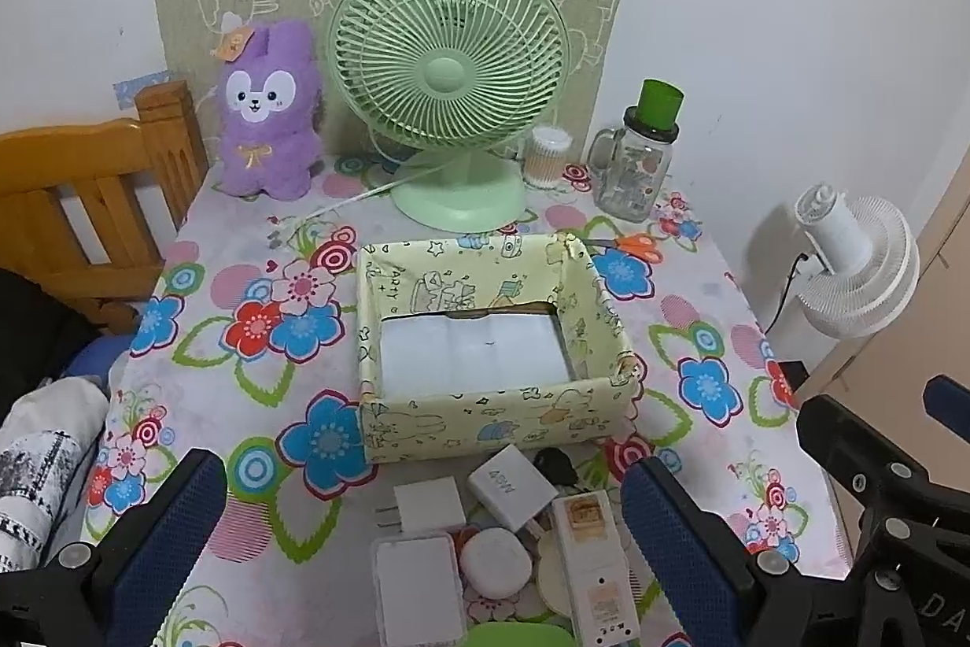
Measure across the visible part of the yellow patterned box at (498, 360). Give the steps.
Actual size ≈ 17.3 cm
Edges: (487, 236), (506, 444)
Apparent size = √((506 - 487)² + (444 - 236)²) = 209 px
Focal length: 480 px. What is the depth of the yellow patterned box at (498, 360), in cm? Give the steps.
Depth = focal length · actual size / apparent size = 480 · 17.3 / 209 = 39.7 cm
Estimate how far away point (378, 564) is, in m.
0.297
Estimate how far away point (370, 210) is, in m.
0.580
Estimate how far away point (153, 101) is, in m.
0.512
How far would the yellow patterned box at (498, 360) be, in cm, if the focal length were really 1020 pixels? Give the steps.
Depth = focal length · actual size / apparent size = 1020 · 17.3 / 209 = 84.4 cm
